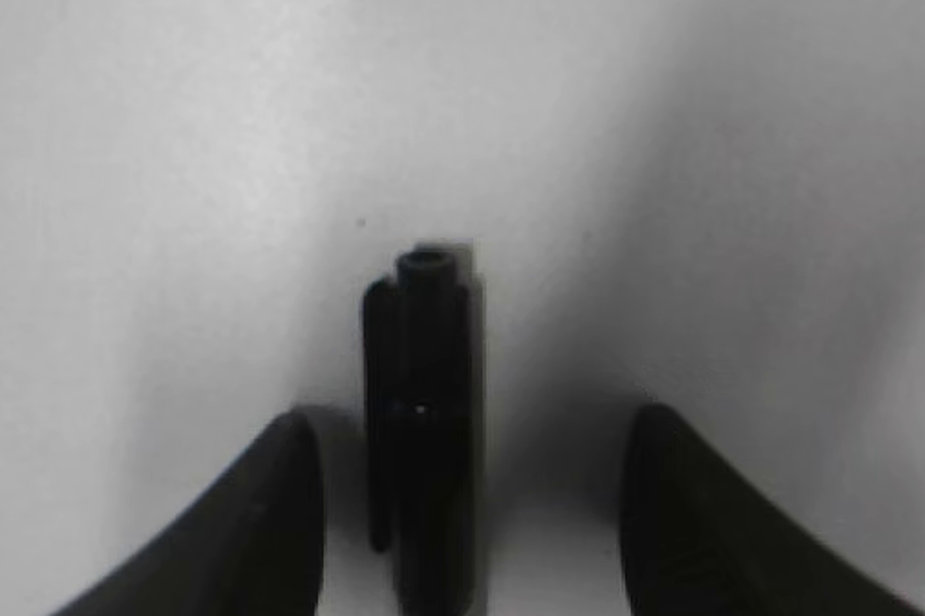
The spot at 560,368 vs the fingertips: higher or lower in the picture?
In the picture, the spot at 560,368 appears higher than the fingertips.
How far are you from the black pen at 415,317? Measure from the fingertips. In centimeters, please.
3.1 cm away.
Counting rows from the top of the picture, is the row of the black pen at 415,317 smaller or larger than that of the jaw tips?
The row number is smaller for the black pen at 415,317.
